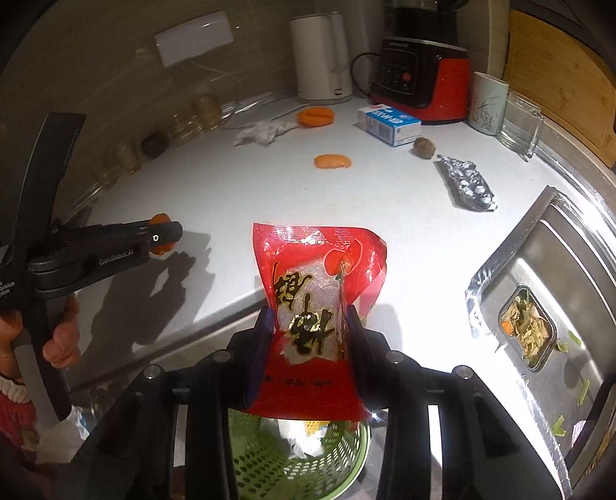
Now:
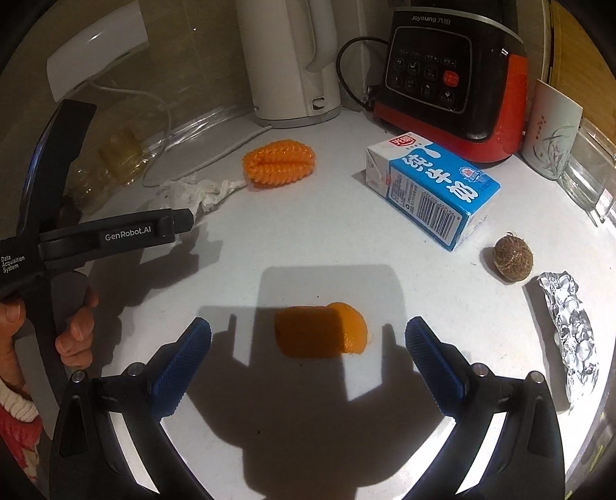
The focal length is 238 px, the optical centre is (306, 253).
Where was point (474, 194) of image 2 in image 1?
[401, 122]
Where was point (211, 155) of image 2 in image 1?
[273, 115]
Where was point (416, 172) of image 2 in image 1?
[376, 116]
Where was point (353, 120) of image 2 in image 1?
[359, 102]
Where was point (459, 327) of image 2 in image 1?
[391, 165]
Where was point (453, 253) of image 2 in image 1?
[394, 148]
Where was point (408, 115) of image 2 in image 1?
[387, 98]
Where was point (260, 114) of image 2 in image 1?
[302, 96]
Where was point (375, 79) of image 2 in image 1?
[373, 78]
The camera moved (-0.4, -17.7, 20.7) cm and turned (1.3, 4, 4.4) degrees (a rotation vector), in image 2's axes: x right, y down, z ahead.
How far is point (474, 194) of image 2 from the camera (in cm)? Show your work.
Match in image 1: (401, 122)
Lens distortion: too large to triangulate
Depth by eye: about 13.3 cm
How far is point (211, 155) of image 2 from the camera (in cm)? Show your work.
Match in image 1: (273, 115)
Lens distortion: too large to triangulate
Depth by eye: about 31.1 cm
